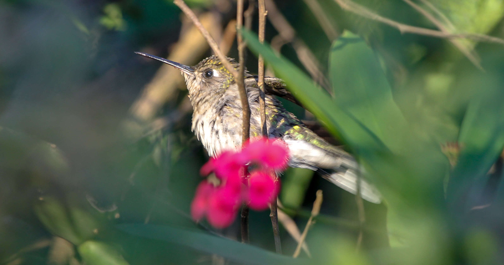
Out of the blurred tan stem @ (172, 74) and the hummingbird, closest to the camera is the hummingbird.
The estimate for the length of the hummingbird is 10 centimetres.
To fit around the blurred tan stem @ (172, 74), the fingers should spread 1 centimetre.
